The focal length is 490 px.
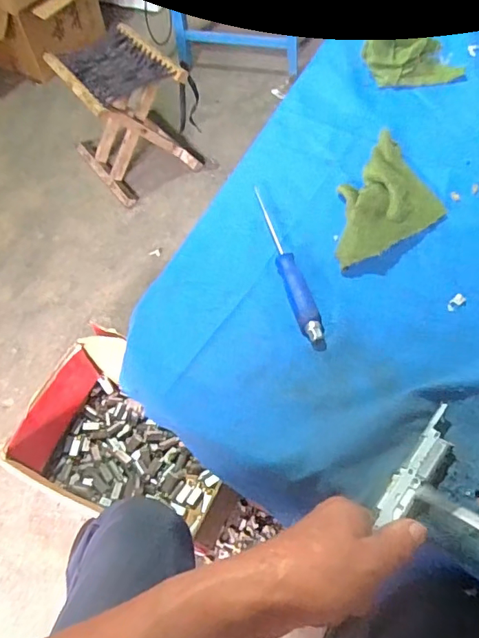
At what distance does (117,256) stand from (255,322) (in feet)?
3.207

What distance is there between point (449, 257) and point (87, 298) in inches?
38.22

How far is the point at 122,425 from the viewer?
102.1 centimetres

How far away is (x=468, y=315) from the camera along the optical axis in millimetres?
421

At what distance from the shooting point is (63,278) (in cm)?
128.4

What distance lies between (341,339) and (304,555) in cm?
18.3

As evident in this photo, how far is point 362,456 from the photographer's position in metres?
0.348

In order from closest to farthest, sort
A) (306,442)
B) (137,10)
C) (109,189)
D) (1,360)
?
(306,442), (1,360), (109,189), (137,10)

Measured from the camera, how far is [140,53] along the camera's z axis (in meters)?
1.326

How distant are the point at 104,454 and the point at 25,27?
1497 millimetres

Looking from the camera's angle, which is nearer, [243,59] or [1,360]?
[1,360]

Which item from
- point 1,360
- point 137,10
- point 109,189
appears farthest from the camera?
point 137,10

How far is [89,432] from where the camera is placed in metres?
1.015

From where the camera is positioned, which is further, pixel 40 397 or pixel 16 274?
pixel 16 274

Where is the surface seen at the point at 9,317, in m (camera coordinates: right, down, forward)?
(-0.586, -0.003, 1.248)

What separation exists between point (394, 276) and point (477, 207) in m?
0.125

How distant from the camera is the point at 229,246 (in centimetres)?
47.7

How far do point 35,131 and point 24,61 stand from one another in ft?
1.145

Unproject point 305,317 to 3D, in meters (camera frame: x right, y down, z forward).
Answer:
(0.056, -0.001, 0.412)

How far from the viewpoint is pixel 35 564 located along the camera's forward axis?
3.056 feet

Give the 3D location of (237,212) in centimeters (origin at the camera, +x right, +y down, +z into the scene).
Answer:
(-0.2, -10.8, 49.6)

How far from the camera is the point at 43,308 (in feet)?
4.095

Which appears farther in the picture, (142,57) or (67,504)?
(142,57)
